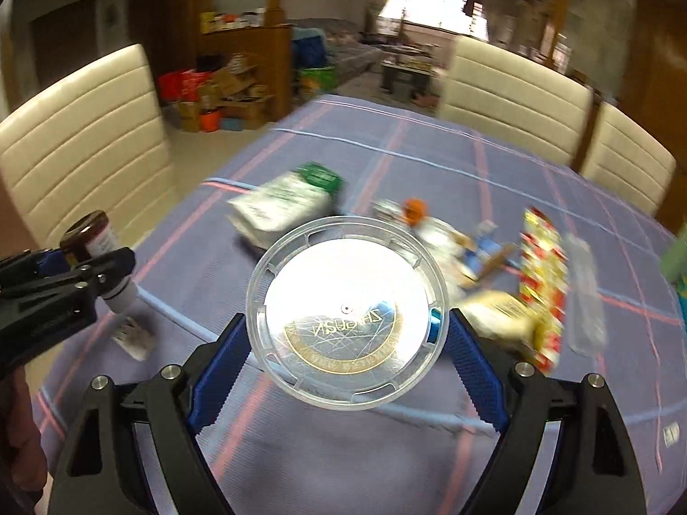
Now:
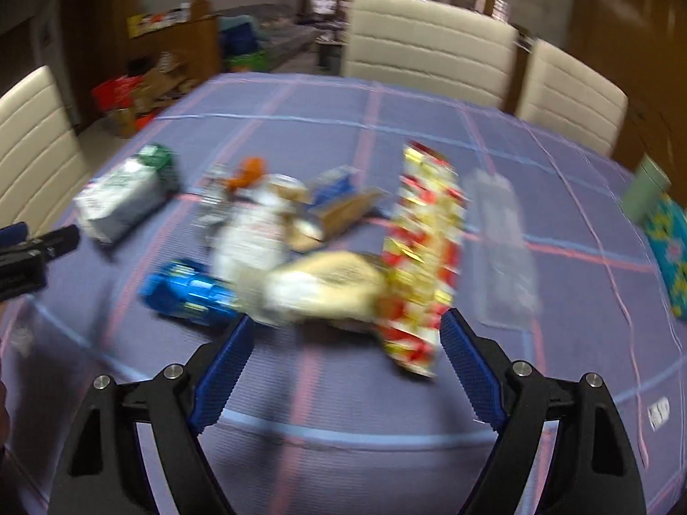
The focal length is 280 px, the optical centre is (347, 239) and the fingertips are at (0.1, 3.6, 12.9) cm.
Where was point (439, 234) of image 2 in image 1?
[549, 283]
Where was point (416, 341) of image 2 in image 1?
[543, 358]
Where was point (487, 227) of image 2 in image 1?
[577, 281]
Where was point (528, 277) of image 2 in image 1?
[601, 319]
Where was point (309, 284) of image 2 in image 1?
[496, 315]
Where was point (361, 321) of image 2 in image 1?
[524, 344]
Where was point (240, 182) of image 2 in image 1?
[408, 221]
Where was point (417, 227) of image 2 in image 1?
[536, 276]
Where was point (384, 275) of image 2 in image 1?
[531, 312]
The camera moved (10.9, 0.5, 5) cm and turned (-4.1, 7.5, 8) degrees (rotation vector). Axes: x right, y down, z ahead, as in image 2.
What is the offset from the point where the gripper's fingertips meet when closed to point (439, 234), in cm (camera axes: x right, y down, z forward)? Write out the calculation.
In image 1: (549, 283)
Lens distortion: too large to triangulate
Estimated depth ≈ 19.5 cm
Right of the camera ≈ 6.7 cm
Down from the camera ≈ -0.3 cm
Offset = (right, down, depth) − fingertips = (6.7, -0.3, 19.5) − (0.1, 3.6, 12.9) = (6.6, -3.9, 6.6) cm
Between the fingers? no
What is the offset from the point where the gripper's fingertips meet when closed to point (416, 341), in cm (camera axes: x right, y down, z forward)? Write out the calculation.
In image 1: (543, 358)
Lens distortion: too large to triangulate
Estimated depth ≈ 14.7 cm
Right of the camera ≈ 3.9 cm
Down from the camera ≈ 5.8 cm
Offset = (right, down, depth) − fingertips = (3.9, 5.8, 14.7) − (0.1, 3.6, 12.9) = (3.8, 2.2, 1.8) cm
Between the fingers? no
